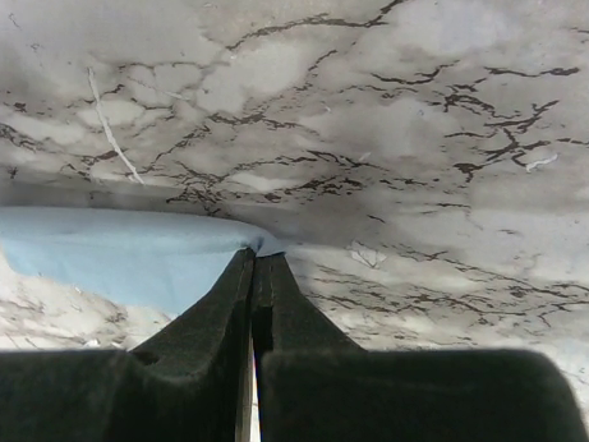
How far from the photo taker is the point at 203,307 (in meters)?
0.099

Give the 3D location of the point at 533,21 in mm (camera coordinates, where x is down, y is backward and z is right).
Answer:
(-37, -92, 44)

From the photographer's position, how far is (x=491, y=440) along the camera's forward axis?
0.103 feet

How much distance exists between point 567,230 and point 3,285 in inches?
9.93

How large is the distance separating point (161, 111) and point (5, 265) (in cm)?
14.9

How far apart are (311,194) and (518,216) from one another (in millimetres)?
53

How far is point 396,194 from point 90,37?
0.295 feet

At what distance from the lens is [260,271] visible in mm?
125

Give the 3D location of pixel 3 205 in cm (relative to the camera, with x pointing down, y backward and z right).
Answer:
(-0.6, -19.8, -11.8)

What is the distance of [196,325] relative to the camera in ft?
0.295

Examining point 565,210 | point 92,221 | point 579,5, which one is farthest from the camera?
point 92,221

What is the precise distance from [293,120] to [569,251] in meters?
0.076

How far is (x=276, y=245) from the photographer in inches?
6.25

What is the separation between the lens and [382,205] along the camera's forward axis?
0.135 meters

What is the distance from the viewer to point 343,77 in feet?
0.370

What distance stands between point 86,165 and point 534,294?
0.467ft

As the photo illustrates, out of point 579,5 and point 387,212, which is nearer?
point 579,5

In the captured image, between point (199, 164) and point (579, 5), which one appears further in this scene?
point (199, 164)

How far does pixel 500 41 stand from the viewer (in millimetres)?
97

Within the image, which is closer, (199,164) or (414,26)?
(414,26)

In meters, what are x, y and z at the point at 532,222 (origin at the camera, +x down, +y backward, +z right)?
(0.000, -0.123, 0.058)

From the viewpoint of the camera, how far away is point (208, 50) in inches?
4.68

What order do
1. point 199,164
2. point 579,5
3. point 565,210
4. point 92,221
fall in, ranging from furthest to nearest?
point 92,221 > point 199,164 > point 565,210 > point 579,5
